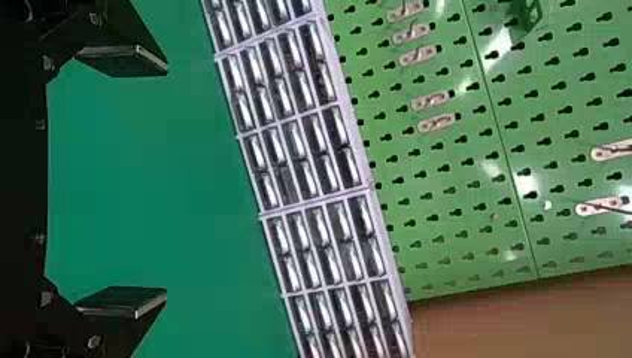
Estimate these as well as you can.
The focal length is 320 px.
how far away is the surface at (203, 94) from the camera in this shot

roughly 58.1 cm

what is distance of the surface at (236, 334) to the camera

roughly 50.1 cm

The surface at (362, 322) to the surface at (193, 121), how far?

roughly 47.8 cm

In this photo, does the surface at (362, 322) lie less than 40 cm from the point the shot was taken from?

nope

Which has the larger depth value, the surface at (556, 84) or the surface at (213, 340)?

the surface at (556, 84)

i need the depth for the surface at (193, 121)

roughly 53.7 cm

